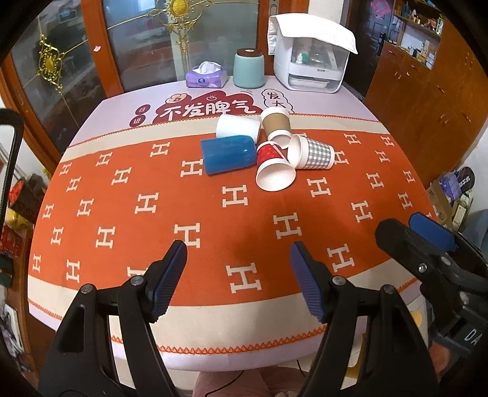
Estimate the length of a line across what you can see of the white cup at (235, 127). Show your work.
True size: about 9.6 cm
Endpoints: (216, 124), (259, 131)
Size in pixels = sqrt((259 - 216)^2 + (131 - 124)^2) = 44 px
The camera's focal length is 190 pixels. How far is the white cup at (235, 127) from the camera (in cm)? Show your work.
Depth = focal length * true size / size in pixels = 190 * 9.6 / 44 = 41.5 cm
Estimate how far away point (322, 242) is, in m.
0.310
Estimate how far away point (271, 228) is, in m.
0.325
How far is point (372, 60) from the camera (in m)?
1.823
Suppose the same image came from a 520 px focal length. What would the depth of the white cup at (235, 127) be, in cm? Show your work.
Depth = focal length * true size / size in pixels = 520 * 9.6 / 44 = 113.5 cm
